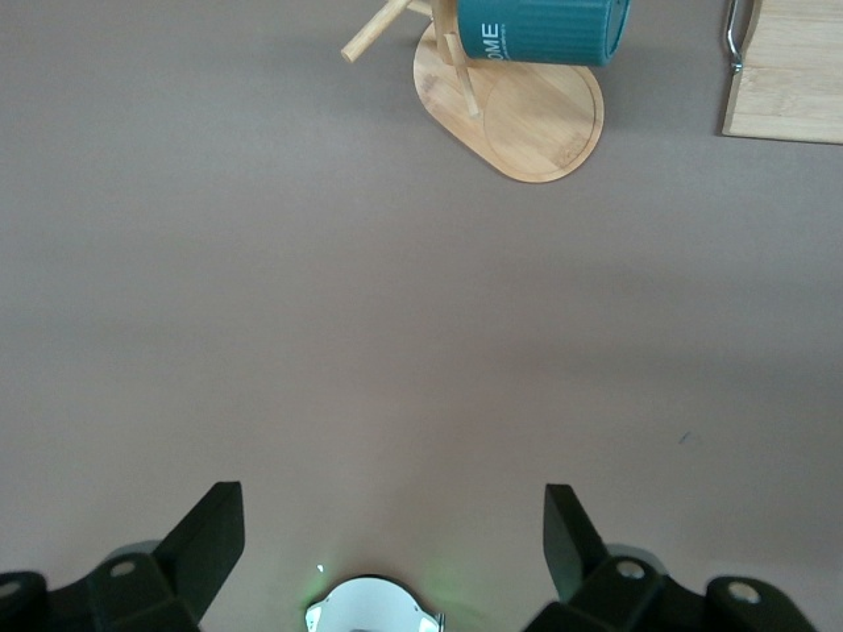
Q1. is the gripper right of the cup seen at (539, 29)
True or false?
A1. False.

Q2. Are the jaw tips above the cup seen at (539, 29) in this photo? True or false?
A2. False.

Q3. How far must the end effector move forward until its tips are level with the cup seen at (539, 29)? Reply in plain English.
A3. Projected onto the approach axis, the distance from the fingertips to the cup seen at (539, 29) comes to 17.9 cm.

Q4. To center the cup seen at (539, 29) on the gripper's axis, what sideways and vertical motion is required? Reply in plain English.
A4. In gripper coordinates, pointing the fingers straight at the cup seen at (539, 29) calls for a shift of 8.2 cm to the right and 23.3 cm up.

